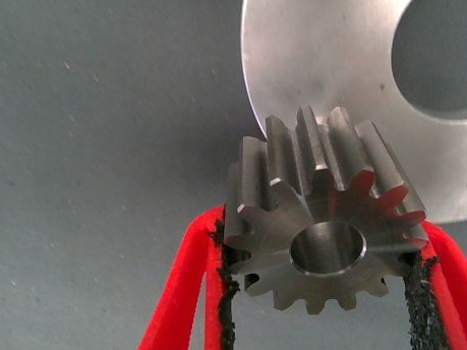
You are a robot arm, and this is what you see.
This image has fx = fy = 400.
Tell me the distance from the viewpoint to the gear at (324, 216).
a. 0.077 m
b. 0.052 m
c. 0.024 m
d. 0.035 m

a. 0.077 m

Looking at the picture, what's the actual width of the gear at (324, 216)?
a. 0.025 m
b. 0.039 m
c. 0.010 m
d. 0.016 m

b. 0.039 m

